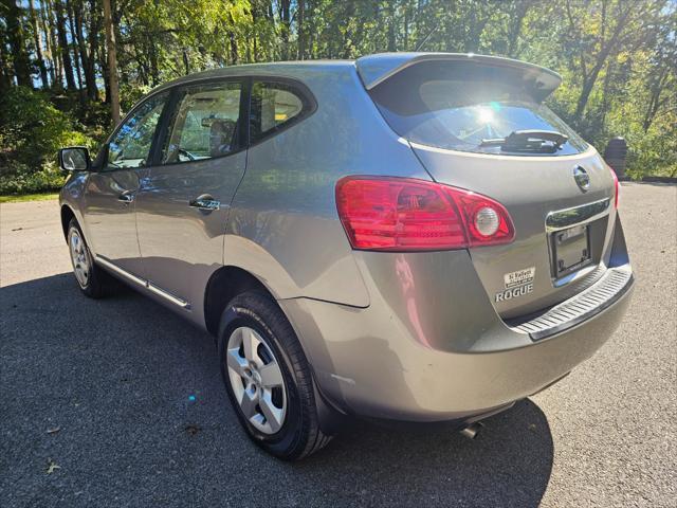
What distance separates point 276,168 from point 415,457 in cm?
149

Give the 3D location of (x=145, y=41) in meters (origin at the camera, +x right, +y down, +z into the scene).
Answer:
(-7.56, -8.31, 17.89)

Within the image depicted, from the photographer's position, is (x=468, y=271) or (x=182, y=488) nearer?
(x=468, y=271)

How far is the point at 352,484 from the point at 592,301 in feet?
4.37

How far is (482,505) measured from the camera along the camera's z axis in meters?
1.88

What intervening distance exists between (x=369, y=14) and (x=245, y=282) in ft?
65.0

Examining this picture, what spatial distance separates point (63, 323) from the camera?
3.70 meters

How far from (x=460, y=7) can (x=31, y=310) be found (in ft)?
70.7

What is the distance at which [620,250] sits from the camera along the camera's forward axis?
2.44 m

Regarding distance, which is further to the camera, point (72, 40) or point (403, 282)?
point (72, 40)

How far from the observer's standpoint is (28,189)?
41.0 feet

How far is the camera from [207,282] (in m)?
2.41

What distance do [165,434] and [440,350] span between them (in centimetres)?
157

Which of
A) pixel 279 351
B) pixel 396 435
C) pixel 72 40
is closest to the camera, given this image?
pixel 279 351

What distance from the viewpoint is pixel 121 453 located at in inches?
86.0

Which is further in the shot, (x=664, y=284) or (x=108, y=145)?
(x=664, y=284)

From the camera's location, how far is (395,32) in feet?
70.6

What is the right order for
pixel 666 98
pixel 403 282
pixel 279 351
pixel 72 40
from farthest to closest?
pixel 666 98 > pixel 72 40 > pixel 279 351 > pixel 403 282

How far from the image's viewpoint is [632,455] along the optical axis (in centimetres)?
217

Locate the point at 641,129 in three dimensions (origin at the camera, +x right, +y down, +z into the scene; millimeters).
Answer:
(18261, -7489, 27516)

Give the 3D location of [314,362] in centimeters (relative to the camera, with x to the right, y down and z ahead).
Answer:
(-9, 43, 181)

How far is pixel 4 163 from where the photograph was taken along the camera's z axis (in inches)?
533

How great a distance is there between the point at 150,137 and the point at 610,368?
3.42 metres
